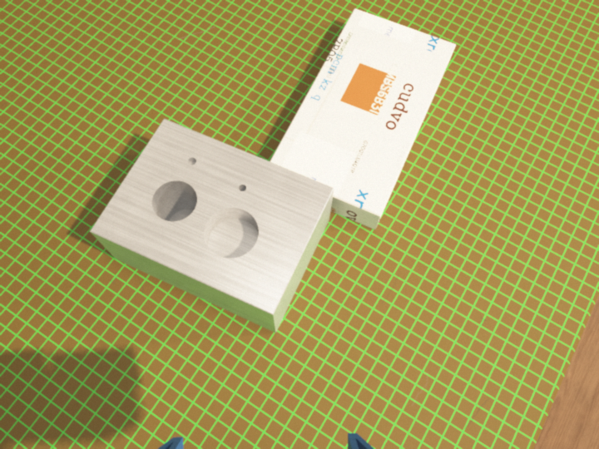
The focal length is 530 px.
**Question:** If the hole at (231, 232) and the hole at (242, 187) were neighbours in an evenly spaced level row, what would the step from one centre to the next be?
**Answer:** About 0.028m

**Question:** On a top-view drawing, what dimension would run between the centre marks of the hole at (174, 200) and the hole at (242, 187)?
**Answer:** About 0.039m

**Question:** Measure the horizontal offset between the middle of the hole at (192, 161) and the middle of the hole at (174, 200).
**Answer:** About 0.027m

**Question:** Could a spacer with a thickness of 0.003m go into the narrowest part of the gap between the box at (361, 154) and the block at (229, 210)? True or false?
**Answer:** True

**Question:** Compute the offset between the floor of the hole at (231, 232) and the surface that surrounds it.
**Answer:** About 0.016m

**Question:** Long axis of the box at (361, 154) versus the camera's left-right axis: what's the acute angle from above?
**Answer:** About 65°

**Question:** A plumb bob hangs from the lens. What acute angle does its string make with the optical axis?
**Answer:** About 23°

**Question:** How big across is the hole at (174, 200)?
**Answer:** About 0.026m

